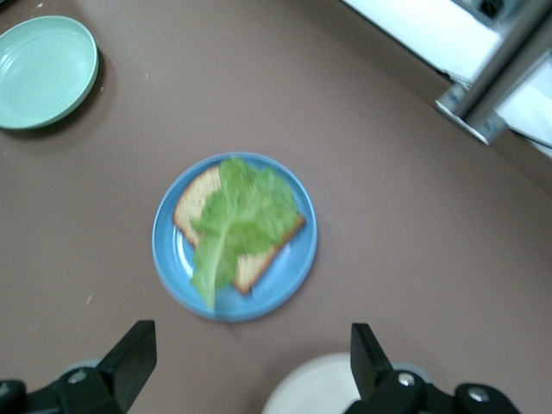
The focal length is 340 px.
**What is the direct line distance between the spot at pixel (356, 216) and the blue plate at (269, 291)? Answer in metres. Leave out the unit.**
0.140

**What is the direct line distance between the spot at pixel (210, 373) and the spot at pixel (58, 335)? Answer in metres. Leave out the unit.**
0.199

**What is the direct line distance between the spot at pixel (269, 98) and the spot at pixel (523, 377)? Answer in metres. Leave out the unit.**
0.447

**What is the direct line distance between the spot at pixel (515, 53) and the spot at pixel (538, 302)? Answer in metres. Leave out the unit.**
0.267

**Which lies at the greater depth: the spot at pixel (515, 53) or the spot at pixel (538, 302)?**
spot at pixel (538, 302)

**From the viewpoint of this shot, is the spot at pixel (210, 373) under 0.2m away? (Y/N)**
N

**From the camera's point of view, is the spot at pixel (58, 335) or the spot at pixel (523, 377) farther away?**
spot at pixel (58, 335)

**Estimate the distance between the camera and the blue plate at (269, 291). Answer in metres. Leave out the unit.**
0.387

